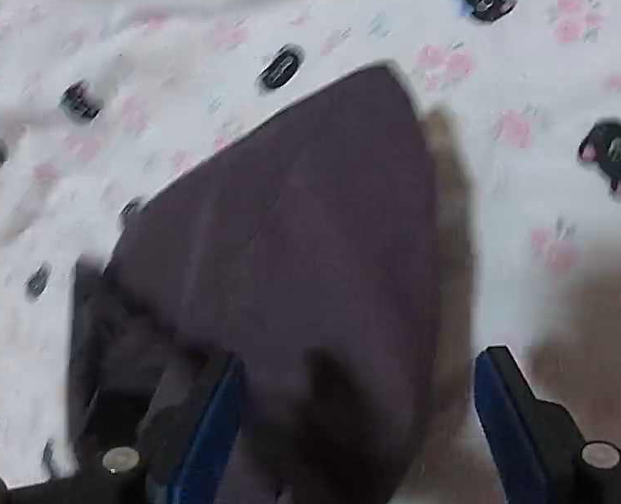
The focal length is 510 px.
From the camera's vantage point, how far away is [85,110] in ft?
1.073

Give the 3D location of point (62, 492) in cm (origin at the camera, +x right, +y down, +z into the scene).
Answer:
(-4.4, 4.2, 7.4)

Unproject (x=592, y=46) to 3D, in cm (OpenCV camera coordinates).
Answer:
(11.3, -8.4, 17.1)

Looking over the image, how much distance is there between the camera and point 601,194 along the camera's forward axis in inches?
6.19

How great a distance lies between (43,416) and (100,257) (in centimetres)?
13.2

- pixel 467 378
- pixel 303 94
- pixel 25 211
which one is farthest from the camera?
pixel 25 211

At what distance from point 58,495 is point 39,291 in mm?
346

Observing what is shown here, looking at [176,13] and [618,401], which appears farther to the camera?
[176,13]

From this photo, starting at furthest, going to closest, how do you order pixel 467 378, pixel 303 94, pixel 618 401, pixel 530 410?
pixel 303 94 > pixel 467 378 > pixel 618 401 > pixel 530 410

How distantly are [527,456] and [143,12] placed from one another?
1.058 ft

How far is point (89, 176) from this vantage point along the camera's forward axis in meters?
0.351

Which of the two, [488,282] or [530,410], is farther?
[488,282]

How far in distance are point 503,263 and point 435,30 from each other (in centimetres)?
11.9

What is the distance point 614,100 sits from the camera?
0.161 m

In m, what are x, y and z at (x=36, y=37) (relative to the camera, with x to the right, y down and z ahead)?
(-0.205, -0.152, 0.309)

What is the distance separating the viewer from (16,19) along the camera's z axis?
0.307 metres

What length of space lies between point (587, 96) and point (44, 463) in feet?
1.307

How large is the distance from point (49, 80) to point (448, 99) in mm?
284

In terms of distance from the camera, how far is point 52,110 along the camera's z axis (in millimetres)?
332

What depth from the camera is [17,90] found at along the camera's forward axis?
0.330 m

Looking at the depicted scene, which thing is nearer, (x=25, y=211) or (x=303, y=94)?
(x=303, y=94)

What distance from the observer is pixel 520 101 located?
186mm

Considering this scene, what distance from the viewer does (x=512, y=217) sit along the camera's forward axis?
0.176m
